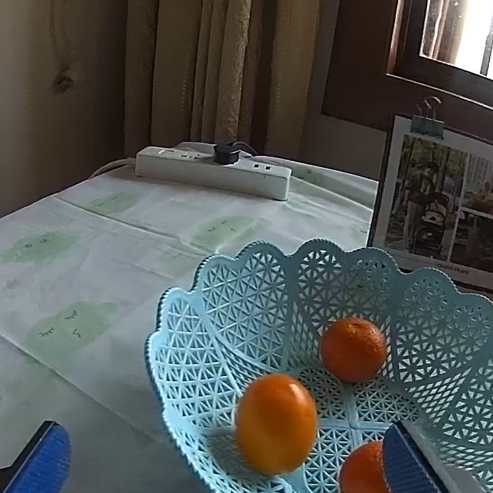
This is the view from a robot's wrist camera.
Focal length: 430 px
[request] To push the orange at (275, 412) closer to the white power strip, which way in the camera image should the gripper shove it, left or right?
[reply] Left.
[request] If objects are stored in an array ordered by image column, with index 0 at the left, which gets index 0: the orange at (275, 412) or the white power strip?
[reply] The white power strip.
[request] If a radar at the camera scanned the scene, which of the white power strip or the orange at (275, 412) would give the shorter echo delay?
[reply] The orange.
